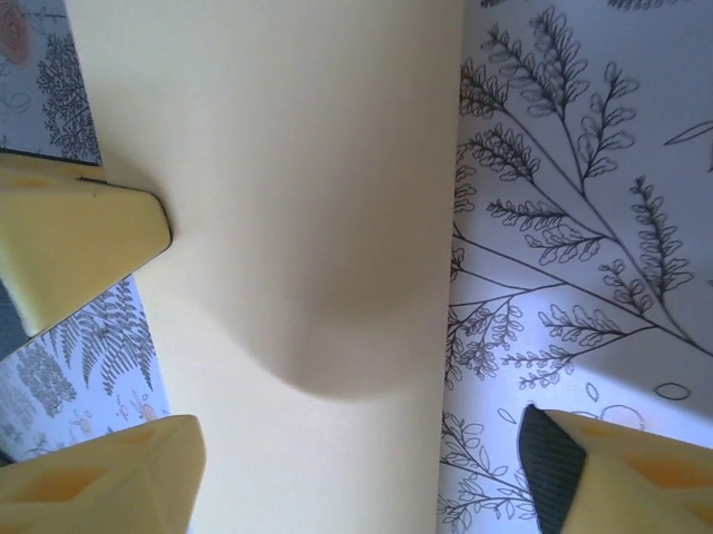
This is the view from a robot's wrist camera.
the surface at (458, 491)/the surface at (167, 31) closer to camera:
the surface at (167, 31)
the surface at (182, 510)/the surface at (343, 299) closer to camera:
the surface at (182, 510)
the surface at (443, 450)/the surface at (455, 68) closer to camera:
the surface at (455, 68)
